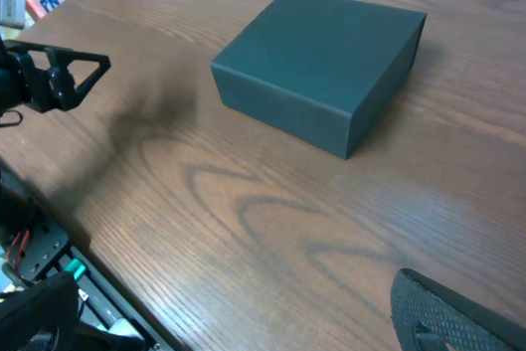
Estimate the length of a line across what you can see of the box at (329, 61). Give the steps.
Physical size ~ 21.7 cm
Edge pixels: (249, 25), (397, 92)
Size in the image = sqrt((397 - 249)**2 + (92 - 25)**2) = 162 px
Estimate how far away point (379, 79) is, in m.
0.347
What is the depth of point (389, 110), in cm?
41.8
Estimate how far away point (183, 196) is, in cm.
42.8
